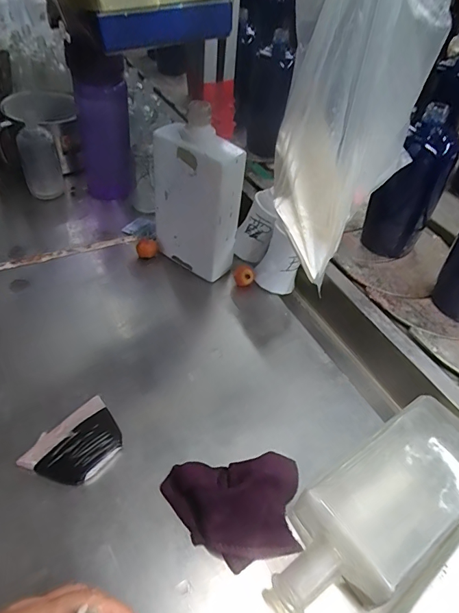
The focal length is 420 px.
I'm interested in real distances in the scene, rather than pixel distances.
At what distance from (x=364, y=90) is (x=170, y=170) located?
258 millimetres

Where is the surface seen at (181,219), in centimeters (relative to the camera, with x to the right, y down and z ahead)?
(-6.1, -11.1, 52.7)

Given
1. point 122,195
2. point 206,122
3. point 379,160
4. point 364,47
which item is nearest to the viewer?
point 364,47

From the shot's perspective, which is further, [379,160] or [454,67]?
[454,67]

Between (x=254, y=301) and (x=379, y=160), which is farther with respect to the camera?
(x=254, y=301)

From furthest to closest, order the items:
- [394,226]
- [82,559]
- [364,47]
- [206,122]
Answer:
[394,226] → [206,122] → [82,559] → [364,47]

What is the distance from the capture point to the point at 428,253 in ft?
1.966

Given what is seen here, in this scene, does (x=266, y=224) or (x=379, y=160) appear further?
(x=266, y=224)

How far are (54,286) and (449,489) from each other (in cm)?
48.9

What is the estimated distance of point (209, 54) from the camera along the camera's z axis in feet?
1.489

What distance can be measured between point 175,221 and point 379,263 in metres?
0.284

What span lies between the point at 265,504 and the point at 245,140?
67.3 centimetres

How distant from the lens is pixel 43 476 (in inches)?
14.09

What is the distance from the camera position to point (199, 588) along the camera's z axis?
0.315 meters

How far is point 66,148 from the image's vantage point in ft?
2.196

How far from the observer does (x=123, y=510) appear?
34.2 cm

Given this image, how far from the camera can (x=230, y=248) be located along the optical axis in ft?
1.779

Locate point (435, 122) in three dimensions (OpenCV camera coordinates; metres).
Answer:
(0.238, -0.212, 0.480)

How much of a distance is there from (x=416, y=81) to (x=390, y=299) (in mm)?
276

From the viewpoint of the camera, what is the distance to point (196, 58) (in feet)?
1.464

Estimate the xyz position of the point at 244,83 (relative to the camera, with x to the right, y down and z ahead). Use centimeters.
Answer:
(2.7, -38.6, 72.0)

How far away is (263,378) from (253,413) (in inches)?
2.61

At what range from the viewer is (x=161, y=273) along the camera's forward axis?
22.58 inches
